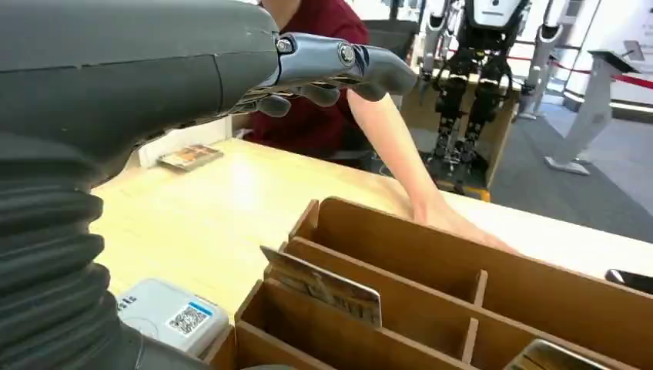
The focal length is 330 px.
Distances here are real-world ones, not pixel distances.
direct distance the spot at pixel 459,139–the spot at pixel 325,339 - 196.2 centimetres.
camera depth of the box located at 430,270 - 17.3 centimetres.
